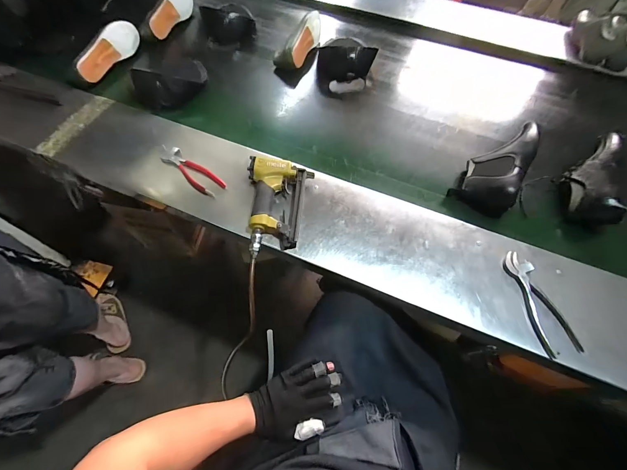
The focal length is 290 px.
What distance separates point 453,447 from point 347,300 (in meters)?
0.331

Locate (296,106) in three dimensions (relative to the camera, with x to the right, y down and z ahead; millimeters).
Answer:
(-54, -403, 920)

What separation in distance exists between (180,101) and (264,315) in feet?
2.871

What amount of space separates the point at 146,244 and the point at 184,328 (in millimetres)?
399

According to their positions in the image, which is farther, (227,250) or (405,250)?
(227,250)

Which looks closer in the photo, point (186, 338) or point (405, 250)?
point (405, 250)

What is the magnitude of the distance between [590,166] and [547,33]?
707 millimetres

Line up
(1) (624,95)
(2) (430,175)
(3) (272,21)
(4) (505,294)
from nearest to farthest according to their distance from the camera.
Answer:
(4) (505,294)
(2) (430,175)
(1) (624,95)
(3) (272,21)

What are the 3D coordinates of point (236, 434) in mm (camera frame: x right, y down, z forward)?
(-114, 295, 431)

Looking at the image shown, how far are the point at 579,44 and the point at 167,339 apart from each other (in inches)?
71.91

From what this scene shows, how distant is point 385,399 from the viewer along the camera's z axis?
1.805 ft

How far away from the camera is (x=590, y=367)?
0.519 metres

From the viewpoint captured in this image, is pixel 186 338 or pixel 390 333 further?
pixel 186 338

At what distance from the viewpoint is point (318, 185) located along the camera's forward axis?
669 millimetres

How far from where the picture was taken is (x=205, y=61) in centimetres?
105.7

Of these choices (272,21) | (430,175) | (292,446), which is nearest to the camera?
(292,446)

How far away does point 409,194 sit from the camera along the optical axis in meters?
0.694

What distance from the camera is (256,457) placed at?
18.33 inches

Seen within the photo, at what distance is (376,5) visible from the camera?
3.958ft

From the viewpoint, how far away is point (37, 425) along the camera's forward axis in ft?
3.104

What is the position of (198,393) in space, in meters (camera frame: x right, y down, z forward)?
(-0.451, 0.622, 1.144)

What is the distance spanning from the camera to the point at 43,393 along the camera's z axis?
68.3cm

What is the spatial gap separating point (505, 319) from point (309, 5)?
140.4 centimetres
